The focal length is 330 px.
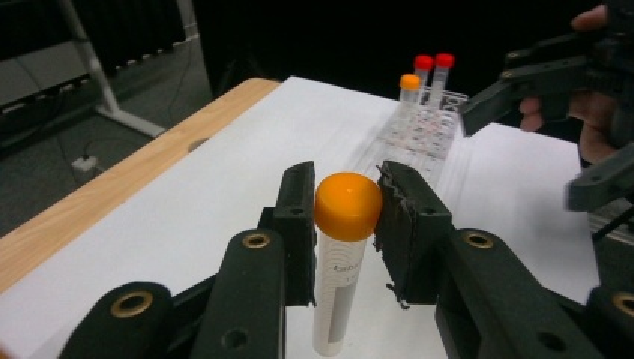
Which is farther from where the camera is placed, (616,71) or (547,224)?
(547,224)

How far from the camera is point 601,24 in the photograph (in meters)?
0.217

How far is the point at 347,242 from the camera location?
9.6 cm

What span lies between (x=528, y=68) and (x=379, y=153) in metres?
0.246

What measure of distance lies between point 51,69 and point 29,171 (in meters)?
0.461

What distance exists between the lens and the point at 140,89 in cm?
196.8

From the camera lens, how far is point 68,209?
40.6cm

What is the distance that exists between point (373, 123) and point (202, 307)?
0.488m

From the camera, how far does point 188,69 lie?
2.183 meters

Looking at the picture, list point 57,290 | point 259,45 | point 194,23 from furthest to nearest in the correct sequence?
point 194,23, point 259,45, point 57,290

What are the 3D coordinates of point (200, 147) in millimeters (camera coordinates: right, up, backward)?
(-169, 46, -473)

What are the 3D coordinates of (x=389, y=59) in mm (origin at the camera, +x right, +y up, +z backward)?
(225, 371, -1005)

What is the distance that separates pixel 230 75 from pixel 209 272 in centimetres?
139.7

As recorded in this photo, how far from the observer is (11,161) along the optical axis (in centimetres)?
142.2

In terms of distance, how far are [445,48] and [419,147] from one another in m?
0.659

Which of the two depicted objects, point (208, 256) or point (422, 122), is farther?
point (422, 122)

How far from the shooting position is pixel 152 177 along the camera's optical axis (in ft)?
1.485

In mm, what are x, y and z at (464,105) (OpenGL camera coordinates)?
(107, 53, -234)

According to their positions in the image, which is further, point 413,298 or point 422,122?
point 422,122

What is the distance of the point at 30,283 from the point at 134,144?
1.376m

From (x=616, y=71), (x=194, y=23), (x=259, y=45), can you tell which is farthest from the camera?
(x=194, y=23)

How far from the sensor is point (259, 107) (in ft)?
1.850

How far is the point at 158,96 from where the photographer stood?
1.895 meters
